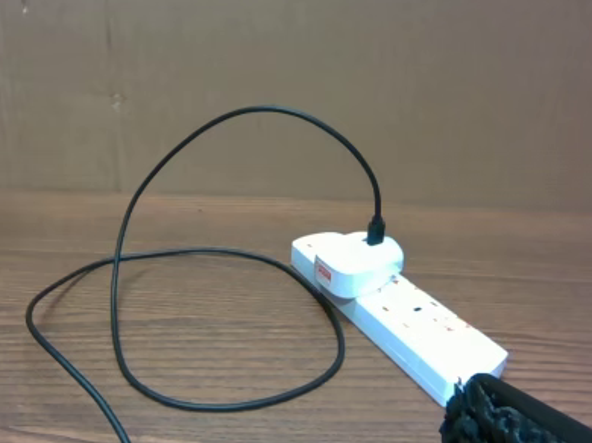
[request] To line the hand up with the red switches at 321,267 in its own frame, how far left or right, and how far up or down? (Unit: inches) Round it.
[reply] Right by 3 inches; down by 5 inches
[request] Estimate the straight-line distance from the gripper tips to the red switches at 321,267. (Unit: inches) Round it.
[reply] Roughly 13 inches
